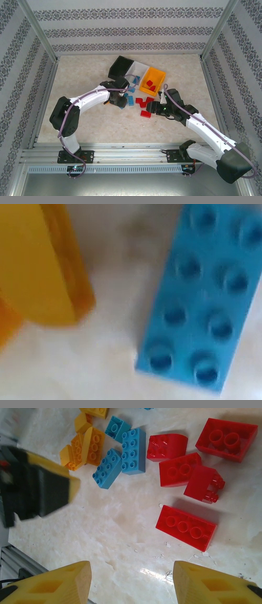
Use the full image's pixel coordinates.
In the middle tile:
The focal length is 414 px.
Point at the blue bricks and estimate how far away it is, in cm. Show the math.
Position in the image: (208, 292)
Edge pixels: (162, 277), (249, 306)
Size in the image = √((249 − 162)² + (306 − 277)²) = 92 px
Real size ≈ 3.1 cm
Distance from the camera = focal length × real size ÷ size in the image = 414 × 3.1 ÷ 92 = 14.0 cm
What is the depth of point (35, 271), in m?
0.123
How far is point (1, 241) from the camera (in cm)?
12.1
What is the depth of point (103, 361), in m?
0.161
